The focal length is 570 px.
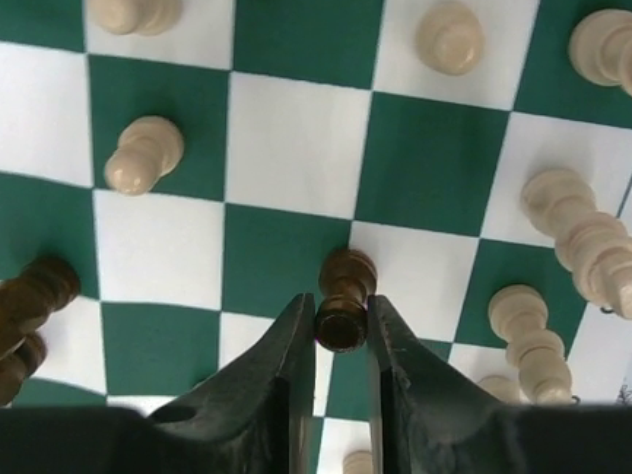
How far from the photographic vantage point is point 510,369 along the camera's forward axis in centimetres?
18.2

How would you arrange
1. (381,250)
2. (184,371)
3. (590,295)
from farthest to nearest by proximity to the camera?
(184,371)
(381,250)
(590,295)

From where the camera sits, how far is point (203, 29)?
14.6 cm

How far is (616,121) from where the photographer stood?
0.15 m

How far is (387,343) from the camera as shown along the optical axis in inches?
4.27

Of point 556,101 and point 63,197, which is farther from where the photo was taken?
point 63,197

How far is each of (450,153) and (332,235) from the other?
41 mm

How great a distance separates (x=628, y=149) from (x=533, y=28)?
42 millimetres

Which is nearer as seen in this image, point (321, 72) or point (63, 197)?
point (321, 72)

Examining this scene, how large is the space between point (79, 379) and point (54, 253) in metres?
0.05

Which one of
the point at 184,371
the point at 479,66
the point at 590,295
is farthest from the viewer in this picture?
the point at 184,371

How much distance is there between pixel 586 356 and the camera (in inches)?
7.00

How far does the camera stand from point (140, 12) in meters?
0.12

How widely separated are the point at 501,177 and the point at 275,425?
10.0cm

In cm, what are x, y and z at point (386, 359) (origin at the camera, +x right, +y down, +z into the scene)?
(1.3, 2.2, 10.4)

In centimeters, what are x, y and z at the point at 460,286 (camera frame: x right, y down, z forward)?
(4.4, 1.5, 17.1)

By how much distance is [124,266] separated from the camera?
0.579 feet

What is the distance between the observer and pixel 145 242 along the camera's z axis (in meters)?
0.17

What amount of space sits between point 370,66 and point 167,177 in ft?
0.21

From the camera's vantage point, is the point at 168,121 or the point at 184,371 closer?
the point at 168,121

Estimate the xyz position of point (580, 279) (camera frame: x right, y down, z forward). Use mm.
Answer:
(56, 9, 118)

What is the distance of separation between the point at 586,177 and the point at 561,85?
0.03 m

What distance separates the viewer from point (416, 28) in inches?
5.54
